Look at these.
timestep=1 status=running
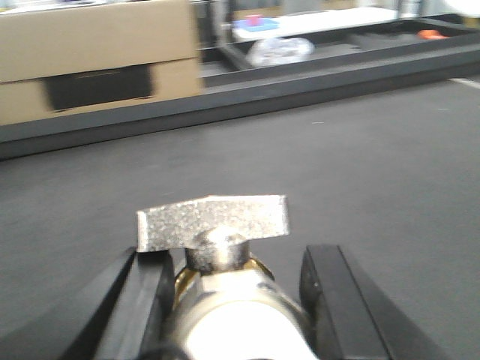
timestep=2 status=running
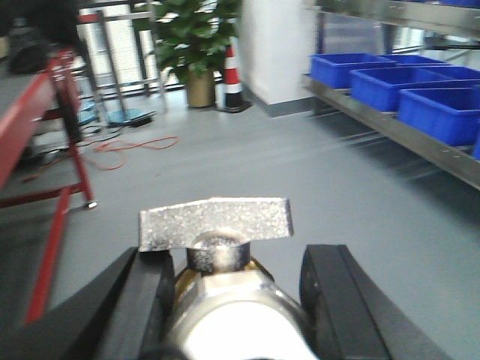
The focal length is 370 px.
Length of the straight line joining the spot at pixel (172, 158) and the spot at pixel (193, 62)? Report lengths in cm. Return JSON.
{"answer_cm": 98.1}

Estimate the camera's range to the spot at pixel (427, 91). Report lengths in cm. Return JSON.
{"answer_cm": 186.0}

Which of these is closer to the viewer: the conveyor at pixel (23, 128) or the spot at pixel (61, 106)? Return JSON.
{"answer": "conveyor at pixel (23, 128)"}

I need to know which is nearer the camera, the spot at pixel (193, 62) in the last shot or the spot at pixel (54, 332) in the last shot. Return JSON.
{"answer": "spot at pixel (54, 332) in the last shot"}

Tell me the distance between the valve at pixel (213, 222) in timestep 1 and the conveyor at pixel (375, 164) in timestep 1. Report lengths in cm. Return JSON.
{"answer_cm": 66.5}

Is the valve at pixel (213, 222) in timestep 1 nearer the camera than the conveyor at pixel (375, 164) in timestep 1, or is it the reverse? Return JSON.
{"answer": "valve"}

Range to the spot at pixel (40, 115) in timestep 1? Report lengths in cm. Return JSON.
{"answer_cm": 87.3}

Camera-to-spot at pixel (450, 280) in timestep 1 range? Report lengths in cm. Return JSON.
{"answer_cm": 46.1}

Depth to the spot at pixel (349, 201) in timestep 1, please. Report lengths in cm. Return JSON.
{"answer_cm": 62.0}

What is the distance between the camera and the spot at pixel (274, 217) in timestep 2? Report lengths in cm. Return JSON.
{"answer_cm": 12.7}

